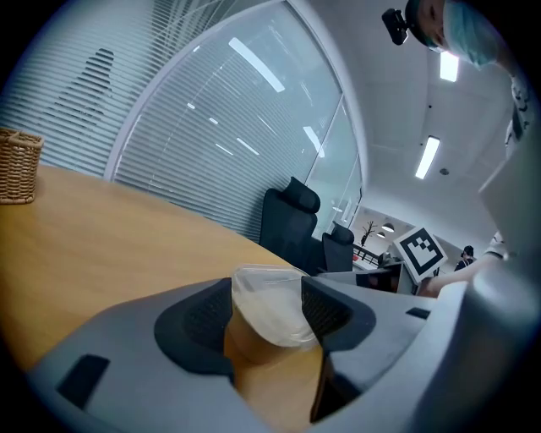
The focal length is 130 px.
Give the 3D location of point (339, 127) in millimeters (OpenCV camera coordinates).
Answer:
(772, -1000, 1160)

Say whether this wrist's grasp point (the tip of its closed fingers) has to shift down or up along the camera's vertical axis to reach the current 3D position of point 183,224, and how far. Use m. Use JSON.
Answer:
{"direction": "up", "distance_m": 0.029}

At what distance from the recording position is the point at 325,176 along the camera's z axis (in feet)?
4.197

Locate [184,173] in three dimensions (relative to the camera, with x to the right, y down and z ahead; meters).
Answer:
(-0.370, -0.184, 0.476)

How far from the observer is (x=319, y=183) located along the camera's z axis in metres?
1.238

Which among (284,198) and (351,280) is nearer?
(351,280)

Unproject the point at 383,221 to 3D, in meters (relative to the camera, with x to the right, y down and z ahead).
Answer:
(3.737, 0.191, 3.425)

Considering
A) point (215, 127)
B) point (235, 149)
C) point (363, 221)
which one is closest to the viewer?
point (215, 127)

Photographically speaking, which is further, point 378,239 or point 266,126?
point 378,239

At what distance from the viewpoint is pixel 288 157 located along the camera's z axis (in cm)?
84.4

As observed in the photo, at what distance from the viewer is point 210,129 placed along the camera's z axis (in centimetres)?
47.5

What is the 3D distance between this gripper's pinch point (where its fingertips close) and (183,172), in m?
0.578

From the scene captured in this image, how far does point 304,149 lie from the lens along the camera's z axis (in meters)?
0.919

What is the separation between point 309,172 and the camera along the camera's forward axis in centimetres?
106.8

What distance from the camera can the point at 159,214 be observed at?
30.6 centimetres

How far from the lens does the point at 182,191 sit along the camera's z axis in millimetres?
494

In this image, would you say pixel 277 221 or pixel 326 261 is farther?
pixel 326 261

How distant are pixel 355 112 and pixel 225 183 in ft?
6.798

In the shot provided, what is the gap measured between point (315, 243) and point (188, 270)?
40.12 inches

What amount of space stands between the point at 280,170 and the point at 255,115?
0.375 m

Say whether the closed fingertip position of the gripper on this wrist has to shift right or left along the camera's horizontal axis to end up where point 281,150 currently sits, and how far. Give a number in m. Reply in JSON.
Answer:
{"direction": "right", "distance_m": 0.061}

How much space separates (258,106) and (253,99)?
46 millimetres

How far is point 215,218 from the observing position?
2.136ft

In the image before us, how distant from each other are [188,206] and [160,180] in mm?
169

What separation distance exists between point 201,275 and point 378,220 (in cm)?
488.4

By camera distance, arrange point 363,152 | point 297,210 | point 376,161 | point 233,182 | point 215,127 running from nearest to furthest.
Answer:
point 215,127 < point 233,182 < point 297,210 < point 363,152 < point 376,161

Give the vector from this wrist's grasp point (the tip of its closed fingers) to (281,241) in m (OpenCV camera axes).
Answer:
(0.069, 0.118, 0.743)
